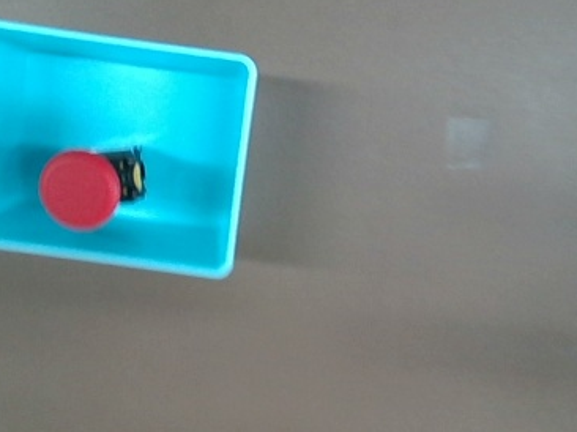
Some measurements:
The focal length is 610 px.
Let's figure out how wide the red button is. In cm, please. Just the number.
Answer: 3.8
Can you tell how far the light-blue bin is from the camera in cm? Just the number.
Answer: 35.4
